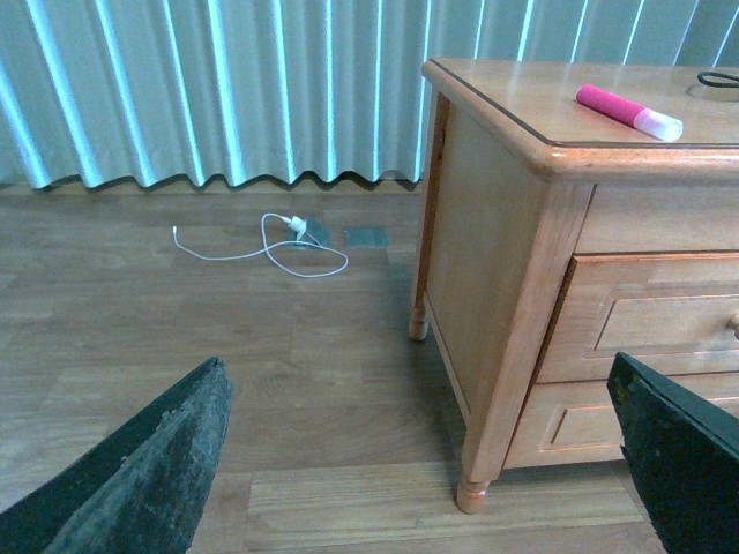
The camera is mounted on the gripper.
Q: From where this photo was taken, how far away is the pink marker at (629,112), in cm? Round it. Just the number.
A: 36
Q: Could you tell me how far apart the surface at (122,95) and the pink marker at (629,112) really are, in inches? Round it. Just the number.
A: 53
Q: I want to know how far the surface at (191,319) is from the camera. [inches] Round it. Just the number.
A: 38
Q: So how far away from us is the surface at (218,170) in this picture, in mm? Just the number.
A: 1467
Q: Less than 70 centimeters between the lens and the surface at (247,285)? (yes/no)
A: No
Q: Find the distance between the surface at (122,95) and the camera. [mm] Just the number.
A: 1275
